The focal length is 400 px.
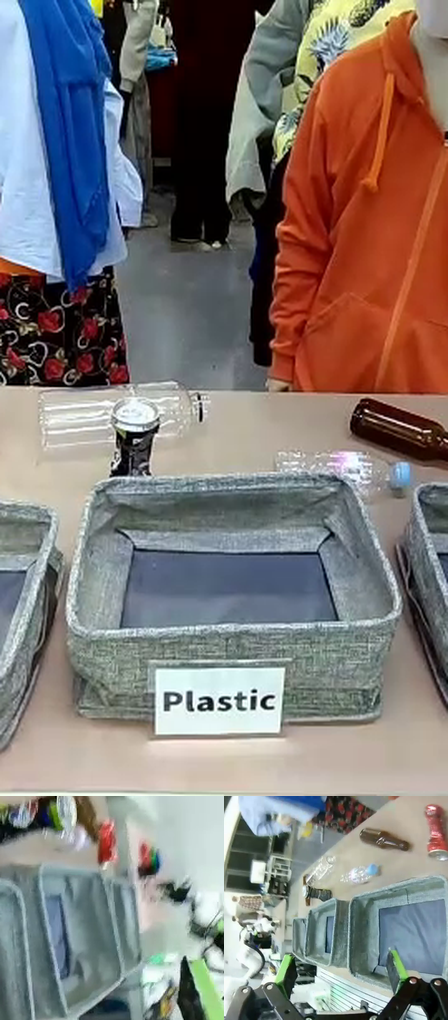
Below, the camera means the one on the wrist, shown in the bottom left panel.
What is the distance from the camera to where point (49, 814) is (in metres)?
0.534

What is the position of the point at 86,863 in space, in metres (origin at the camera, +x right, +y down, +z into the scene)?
(-0.062, -0.109, 0.990)

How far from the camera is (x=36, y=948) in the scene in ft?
1.709

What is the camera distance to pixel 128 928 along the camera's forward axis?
1112mm

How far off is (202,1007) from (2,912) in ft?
1.317

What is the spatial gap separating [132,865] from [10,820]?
152.9 centimetres

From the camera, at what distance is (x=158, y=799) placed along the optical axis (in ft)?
9.539

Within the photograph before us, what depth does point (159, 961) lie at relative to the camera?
2.732 meters

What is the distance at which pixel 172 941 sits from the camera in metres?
3.028

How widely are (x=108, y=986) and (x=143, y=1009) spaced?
139.8 centimetres

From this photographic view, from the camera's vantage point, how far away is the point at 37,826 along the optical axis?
551 millimetres

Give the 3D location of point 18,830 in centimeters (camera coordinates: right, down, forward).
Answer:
(-13.1, -11.0, 55.3)

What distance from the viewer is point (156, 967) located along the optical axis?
2.156 meters

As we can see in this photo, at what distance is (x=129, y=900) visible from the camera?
3.665 feet

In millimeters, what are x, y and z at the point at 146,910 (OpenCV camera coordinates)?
(191, 14, 2225)
